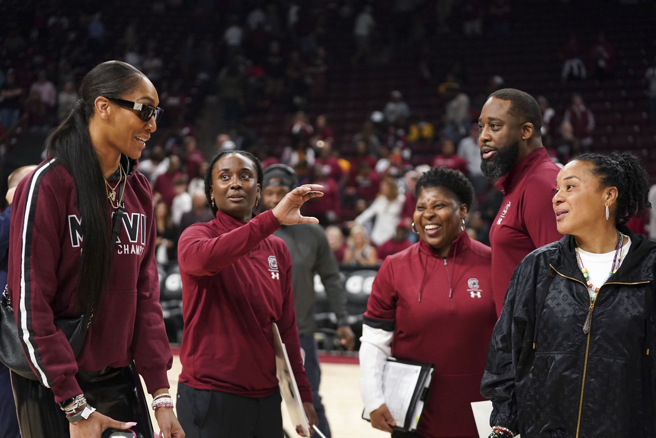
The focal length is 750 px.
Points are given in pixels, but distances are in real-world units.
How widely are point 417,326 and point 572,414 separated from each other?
1028mm

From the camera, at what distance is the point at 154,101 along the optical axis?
2.51 metres

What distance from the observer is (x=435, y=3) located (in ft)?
57.5

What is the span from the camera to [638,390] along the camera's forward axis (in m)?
2.44

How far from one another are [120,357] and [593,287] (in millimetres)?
1624

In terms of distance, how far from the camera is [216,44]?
61.6 feet

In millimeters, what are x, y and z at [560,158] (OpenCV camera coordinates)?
(3717, -964, 11938)

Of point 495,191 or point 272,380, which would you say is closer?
point 272,380

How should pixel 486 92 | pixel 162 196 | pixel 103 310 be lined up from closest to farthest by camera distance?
pixel 103 310 < pixel 162 196 < pixel 486 92

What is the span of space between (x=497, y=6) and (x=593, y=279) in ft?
50.4

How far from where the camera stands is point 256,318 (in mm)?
3250

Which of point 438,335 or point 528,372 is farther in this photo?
point 438,335

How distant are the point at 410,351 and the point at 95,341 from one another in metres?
1.55

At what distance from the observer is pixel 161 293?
9.68m

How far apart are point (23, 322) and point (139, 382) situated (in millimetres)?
540

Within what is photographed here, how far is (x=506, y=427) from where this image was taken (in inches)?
103

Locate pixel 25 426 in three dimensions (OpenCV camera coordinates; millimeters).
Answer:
(-948, 650, 2342)

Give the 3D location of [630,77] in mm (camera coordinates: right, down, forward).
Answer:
(6090, -2854, 15047)

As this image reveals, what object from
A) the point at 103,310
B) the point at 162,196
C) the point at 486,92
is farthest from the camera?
the point at 486,92

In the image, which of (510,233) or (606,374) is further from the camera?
(510,233)

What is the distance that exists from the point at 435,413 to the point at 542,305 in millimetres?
969

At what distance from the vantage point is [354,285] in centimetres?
883

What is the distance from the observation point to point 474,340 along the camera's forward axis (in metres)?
3.38
